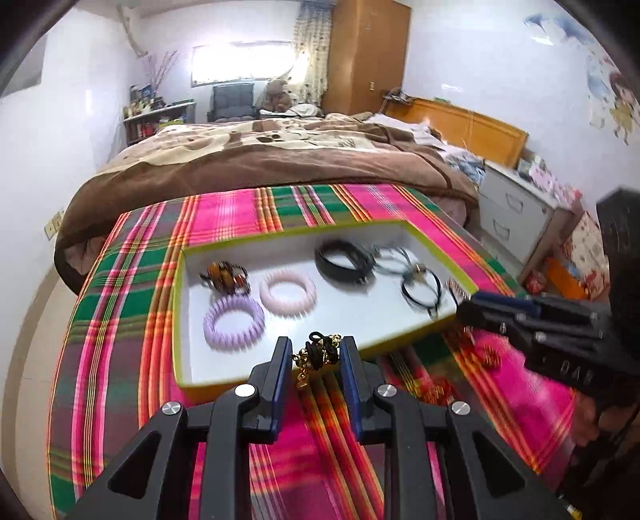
Q1. At what distance from the camera does the surface at column 470, row 193 appear (centimetres)?
A1. 90.3 cm

Q2. Which is farther out, the surface at column 182, row 177 or the surface at column 245, row 243?
A2. the surface at column 182, row 177

Q3. How far is it from the surface at column 182, row 177 over to the surface at column 308, row 469 (centimetres)?
A3. 75.3 cm

Q4. What's nearer the camera in this picture, the surface at column 308, row 469 or the surface at column 382, row 203?
A4. the surface at column 308, row 469

Q5. When you look at this picture and think about how far things are from the camera, which would you say is nearer, the surface at column 431, row 121 or the surface at column 261, row 253?
A5. the surface at column 261, row 253

